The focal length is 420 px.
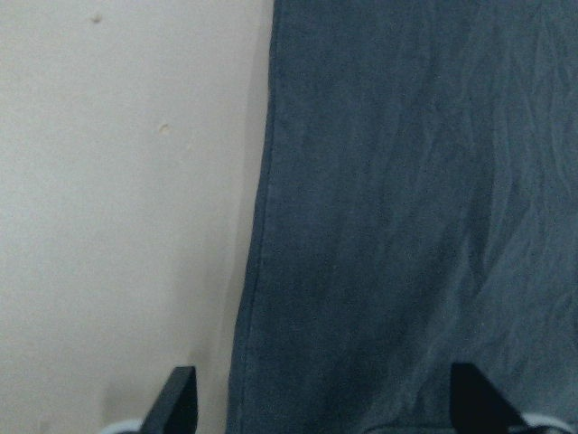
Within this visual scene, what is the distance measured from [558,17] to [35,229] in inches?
12.85

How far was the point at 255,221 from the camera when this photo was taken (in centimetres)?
19.7

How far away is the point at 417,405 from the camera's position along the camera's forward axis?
216 millimetres

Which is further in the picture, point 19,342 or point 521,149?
point 521,149

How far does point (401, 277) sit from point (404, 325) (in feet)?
0.082

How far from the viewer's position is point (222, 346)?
0.627ft

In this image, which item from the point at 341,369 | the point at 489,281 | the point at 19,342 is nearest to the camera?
the point at 19,342

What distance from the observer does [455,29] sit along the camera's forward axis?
0.245 m

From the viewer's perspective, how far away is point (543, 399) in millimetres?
245

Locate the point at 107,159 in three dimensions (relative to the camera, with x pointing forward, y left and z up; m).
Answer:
(0.181, 0.078, 0.026)

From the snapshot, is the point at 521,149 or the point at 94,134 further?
the point at 521,149

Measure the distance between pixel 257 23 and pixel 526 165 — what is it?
17.7 centimetres

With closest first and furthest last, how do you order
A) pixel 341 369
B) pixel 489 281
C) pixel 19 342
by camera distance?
pixel 19 342 → pixel 341 369 → pixel 489 281

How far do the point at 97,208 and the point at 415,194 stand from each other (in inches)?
6.18

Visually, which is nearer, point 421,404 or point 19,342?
point 19,342

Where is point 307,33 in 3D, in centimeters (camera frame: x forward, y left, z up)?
(21.5, -0.9, 9.5)

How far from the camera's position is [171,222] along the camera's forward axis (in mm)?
188

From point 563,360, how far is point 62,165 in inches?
11.34

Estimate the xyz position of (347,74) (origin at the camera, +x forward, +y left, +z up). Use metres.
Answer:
(0.219, -0.030, 0.075)

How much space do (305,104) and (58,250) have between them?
0.131 meters

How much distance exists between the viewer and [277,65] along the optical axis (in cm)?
21.0

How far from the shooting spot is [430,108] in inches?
9.28

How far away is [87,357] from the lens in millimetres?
172
